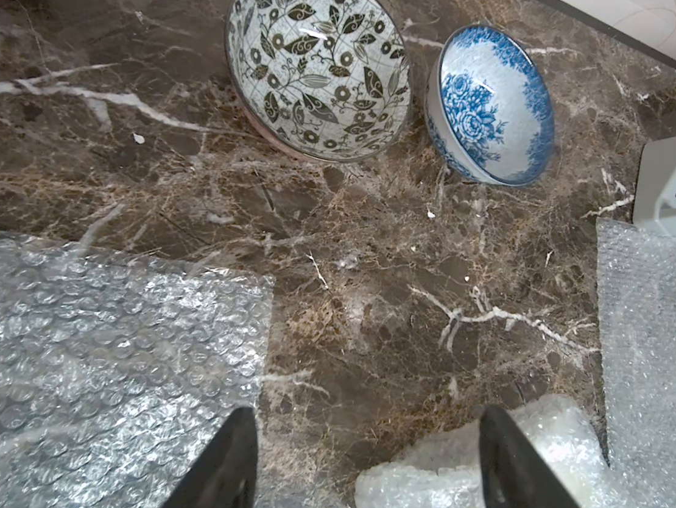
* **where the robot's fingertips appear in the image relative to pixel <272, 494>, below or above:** Above.
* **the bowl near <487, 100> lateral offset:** Right 10.5 centimeters.
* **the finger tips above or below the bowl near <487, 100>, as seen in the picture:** Below.
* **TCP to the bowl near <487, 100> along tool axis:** 28.8 centimeters.
